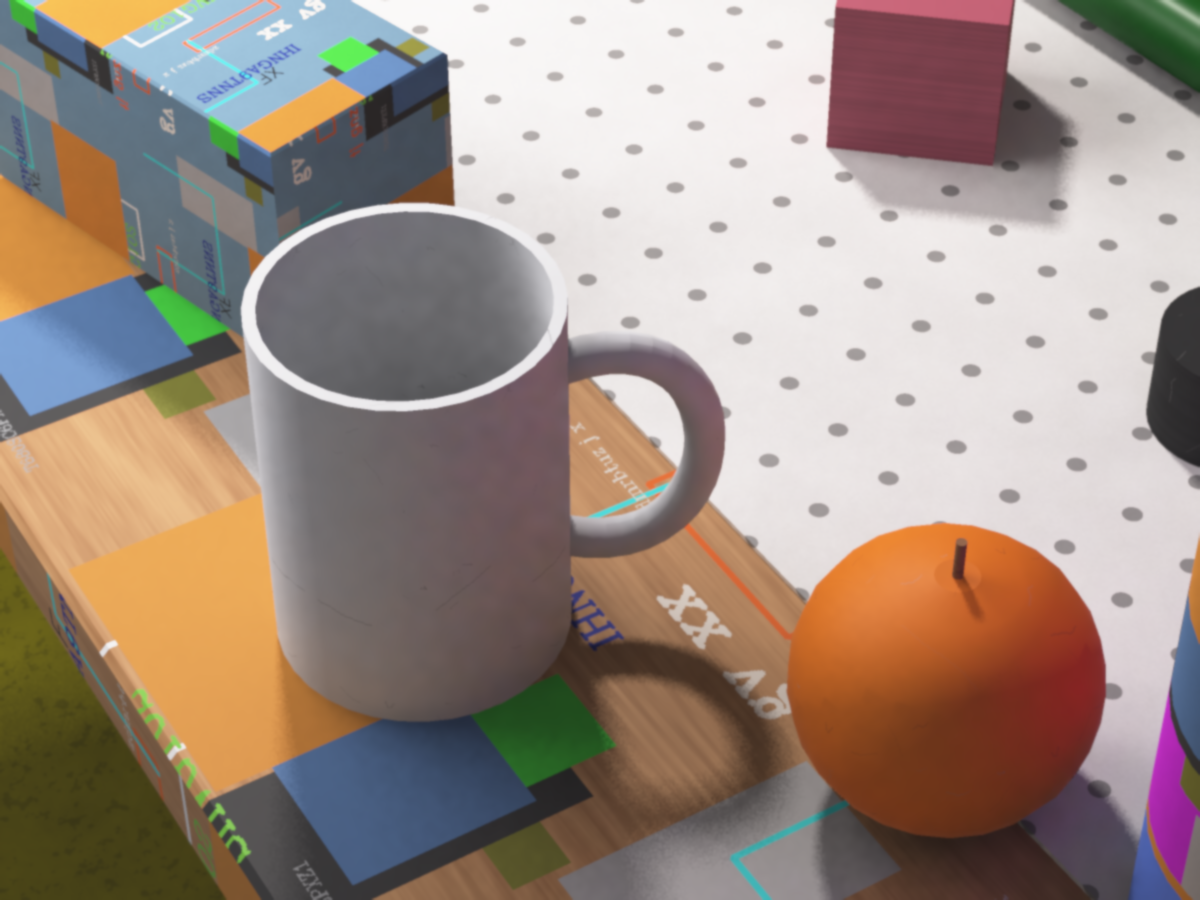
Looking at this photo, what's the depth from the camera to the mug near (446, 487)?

619 mm or so.

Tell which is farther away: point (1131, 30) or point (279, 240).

That would be point (1131, 30).

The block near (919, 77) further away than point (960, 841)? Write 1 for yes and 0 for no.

1

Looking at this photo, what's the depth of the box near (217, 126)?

The depth is 724 mm.

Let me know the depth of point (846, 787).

619 mm, roughly.

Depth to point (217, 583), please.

About 703 mm.

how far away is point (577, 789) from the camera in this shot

Close to 653 mm.

